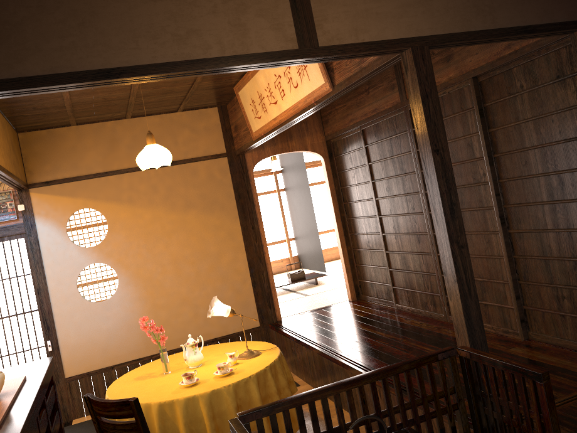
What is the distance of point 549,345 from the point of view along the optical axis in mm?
4000

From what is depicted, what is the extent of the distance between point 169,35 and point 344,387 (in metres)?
1.75

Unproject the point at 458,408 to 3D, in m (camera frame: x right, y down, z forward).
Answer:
(0.83, 0.93, 2.74)

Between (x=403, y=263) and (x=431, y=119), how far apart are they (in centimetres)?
307

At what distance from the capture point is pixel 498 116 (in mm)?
4045

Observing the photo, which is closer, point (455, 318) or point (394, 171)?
point (455, 318)

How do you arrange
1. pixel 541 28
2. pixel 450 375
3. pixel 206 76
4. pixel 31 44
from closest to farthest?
pixel 31 44
pixel 450 375
pixel 541 28
pixel 206 76

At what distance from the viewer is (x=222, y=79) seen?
5201 mm

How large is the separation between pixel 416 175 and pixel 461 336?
2497 millimetres

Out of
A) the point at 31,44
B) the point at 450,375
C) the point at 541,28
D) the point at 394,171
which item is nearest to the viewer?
the point at 31,44

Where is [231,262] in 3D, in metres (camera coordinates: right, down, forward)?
(-0.66, 0.53, 6.41)

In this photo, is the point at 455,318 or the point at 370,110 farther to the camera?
the point at 370,110

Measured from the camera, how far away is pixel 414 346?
4.58 metres

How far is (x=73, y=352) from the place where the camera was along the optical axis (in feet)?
19.2

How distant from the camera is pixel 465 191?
14.8 ft

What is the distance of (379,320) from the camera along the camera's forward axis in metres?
5.66

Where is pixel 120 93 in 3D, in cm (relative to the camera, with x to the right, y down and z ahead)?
(-152, -111, 500)

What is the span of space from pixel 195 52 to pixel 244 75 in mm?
2756

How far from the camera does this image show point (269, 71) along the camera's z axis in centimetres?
458

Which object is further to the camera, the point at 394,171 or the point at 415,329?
the point at 394,171

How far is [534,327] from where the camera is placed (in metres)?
4.15

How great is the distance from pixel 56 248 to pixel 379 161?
3484 mm

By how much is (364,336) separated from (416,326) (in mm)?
485
